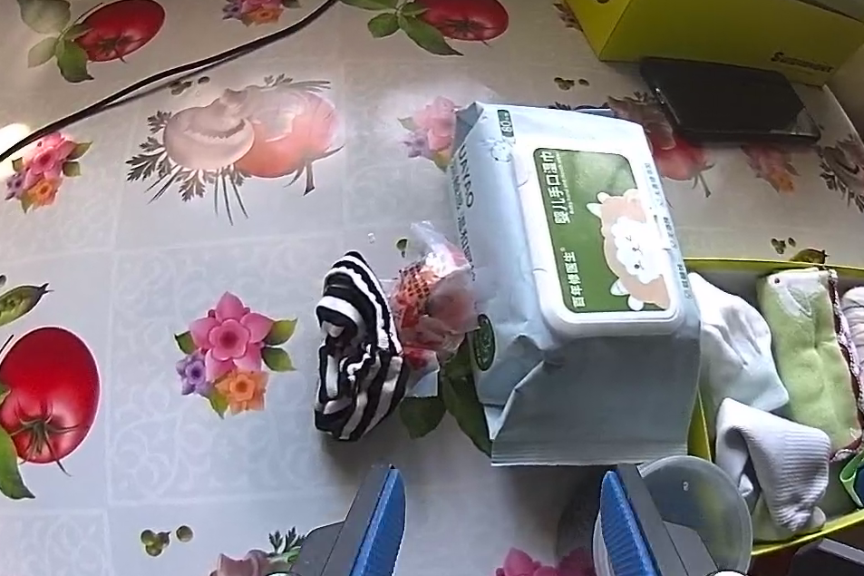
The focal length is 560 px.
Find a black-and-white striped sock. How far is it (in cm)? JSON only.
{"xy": [363, 365], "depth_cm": 21.1}
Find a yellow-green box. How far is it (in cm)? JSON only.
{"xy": [635, 4], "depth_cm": 31.6}
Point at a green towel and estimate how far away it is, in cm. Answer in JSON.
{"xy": [796, 299], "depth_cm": 28.5}
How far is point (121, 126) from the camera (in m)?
0.255
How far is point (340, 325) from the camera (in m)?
0.217
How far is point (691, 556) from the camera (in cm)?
8.7
